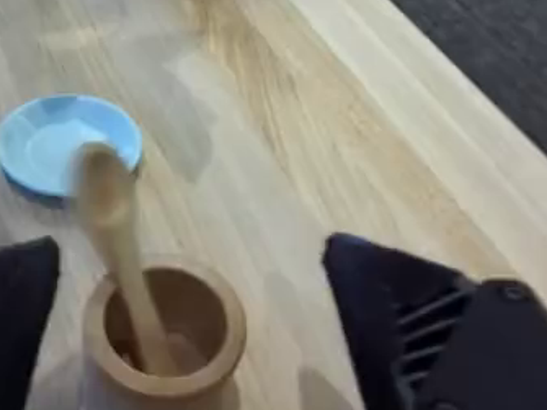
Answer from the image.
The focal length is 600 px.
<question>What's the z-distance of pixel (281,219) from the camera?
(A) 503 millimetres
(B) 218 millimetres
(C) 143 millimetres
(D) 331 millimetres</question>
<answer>D</answer>
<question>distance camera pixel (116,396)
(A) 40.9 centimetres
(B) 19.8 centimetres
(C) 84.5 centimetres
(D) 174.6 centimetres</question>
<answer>B</answer>
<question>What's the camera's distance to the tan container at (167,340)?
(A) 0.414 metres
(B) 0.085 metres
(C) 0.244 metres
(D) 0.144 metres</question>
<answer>C</answer>
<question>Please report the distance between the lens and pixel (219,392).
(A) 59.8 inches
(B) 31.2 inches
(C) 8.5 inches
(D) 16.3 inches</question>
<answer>C</answer>
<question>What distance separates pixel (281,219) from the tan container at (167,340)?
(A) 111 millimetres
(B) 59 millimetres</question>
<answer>A</answer>
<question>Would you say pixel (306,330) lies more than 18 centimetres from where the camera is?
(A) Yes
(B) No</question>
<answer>A</answer>
